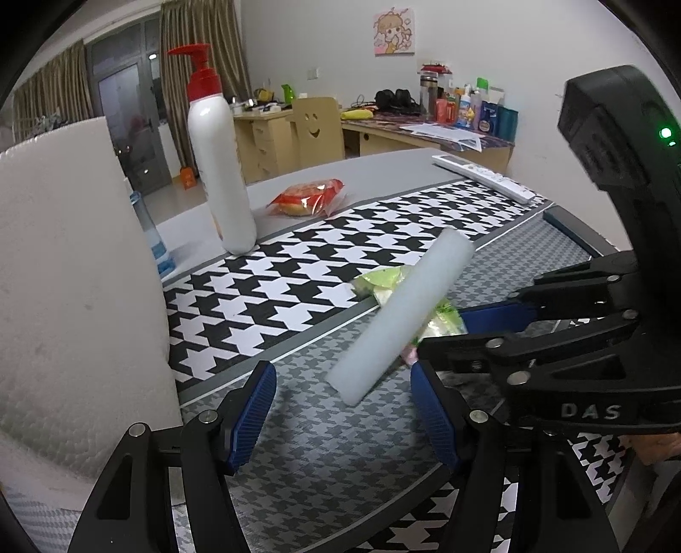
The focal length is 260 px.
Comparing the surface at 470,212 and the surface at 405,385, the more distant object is the surface at 470,212.
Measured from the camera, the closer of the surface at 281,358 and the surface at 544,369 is the surface at 544,369.
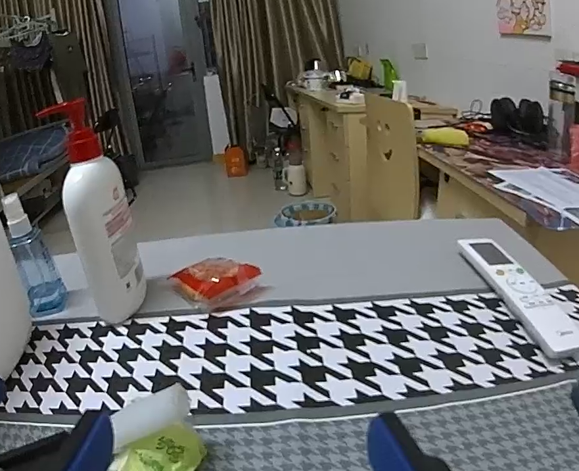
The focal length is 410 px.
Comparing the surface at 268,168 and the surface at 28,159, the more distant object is the surface at 268,168.
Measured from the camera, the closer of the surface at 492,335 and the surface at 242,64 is the surface at 492,335.
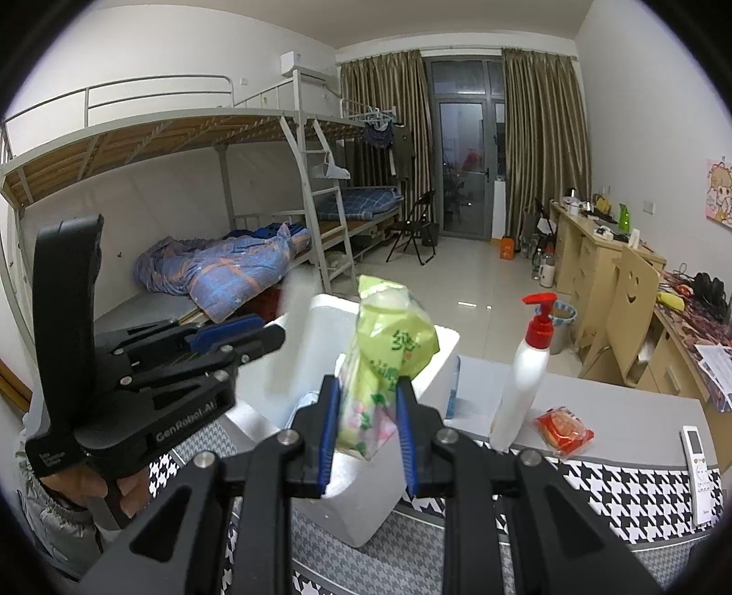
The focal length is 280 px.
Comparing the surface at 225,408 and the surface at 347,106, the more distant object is the surface at 347,106.
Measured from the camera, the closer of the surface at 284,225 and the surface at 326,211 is the surface at 284,225.
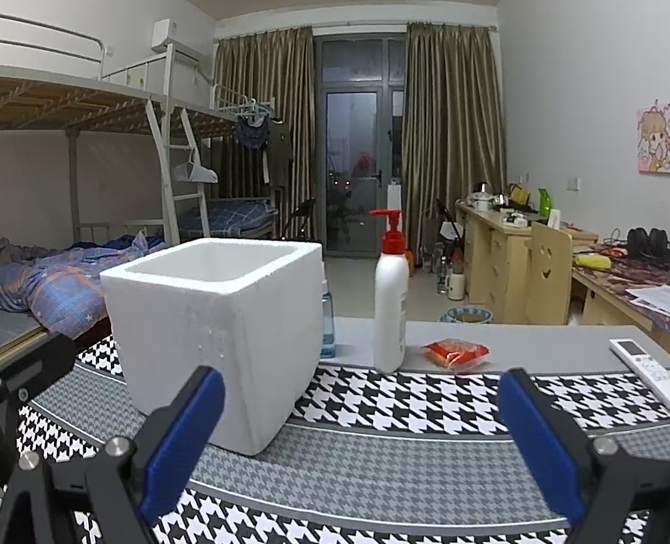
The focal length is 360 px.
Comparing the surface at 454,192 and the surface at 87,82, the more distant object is the surface at 454,192.
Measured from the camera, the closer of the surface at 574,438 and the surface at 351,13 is the surface at 574,438.
